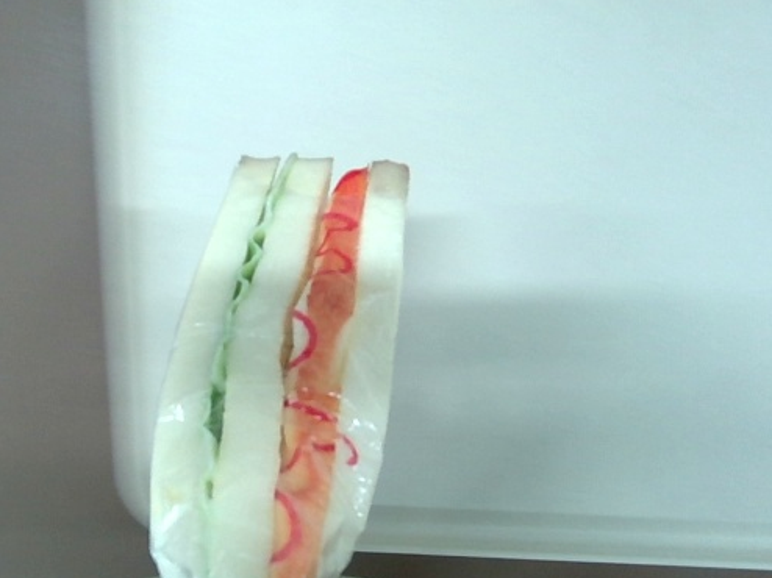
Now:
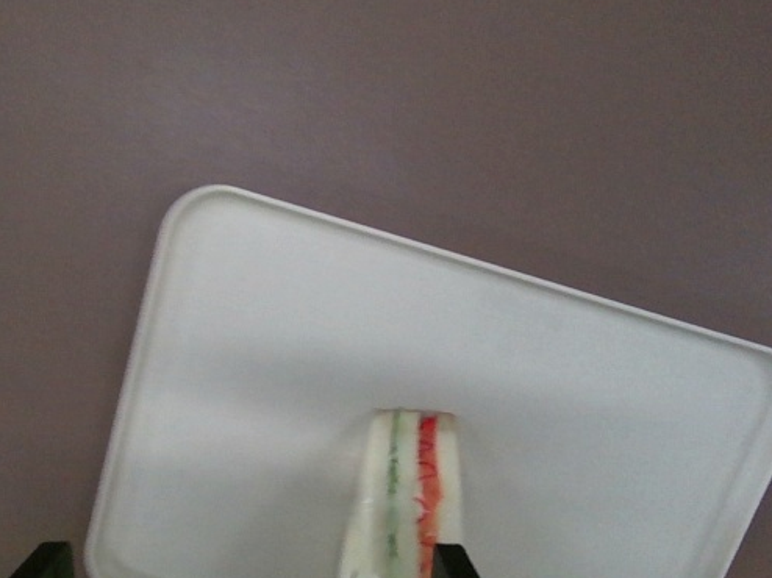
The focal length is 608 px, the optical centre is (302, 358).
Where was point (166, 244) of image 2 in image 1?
[94, 14]
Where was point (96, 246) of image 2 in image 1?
[0, 51]
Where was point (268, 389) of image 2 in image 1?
hidden
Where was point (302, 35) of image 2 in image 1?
out of view
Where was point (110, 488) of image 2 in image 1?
[120, 396]
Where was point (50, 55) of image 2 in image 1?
out of view
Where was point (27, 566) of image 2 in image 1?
on the gripper
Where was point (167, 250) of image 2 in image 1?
[99, 24]
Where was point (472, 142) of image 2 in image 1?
out of view
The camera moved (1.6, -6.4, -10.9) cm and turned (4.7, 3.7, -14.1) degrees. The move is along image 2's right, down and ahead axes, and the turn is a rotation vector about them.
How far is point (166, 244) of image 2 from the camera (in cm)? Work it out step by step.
Same point in image 1: (94, 14)
Lens distortion: small
With the camera's turn undone = (94, 14) rotated by (-4.7, -3.7, 14.1) degrees = (143, 28)
Disparity in y = 28 − 244 = -216 px
Pixels from centre = 28 − 358 = -330 px
Depth = (focal length × move down − pixels from centre × move ahead) ÷ disparity = (608 × (-6.4) − (-330) × (-10.9)) ÷ (-216) = (-3891.2 − 3597) ÷ (-216) = -7488.2 ÷ (-216) = 34.7 cm
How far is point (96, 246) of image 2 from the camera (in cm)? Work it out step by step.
Same point in image 1: (0, 51)
Lens distortion: small
With the camera's turn undone = (0, 51) rotated by (-4.7, -3.7, 14.1) degrees = (42, 36)
Disparity in y = 36 − 246 = -210 px
Pixels from centre = 36 − 358 = -322 px
Depth = (focal length × move down − pixels from centre × move ahead) ÷ disparity = (608 × (-6.4) − (-322) × (-10.9)) ÷ (-210) = (-3891.2 − 3509.8) ÷ (-210) = -7401 ÷ (-210) = 35.2 cm
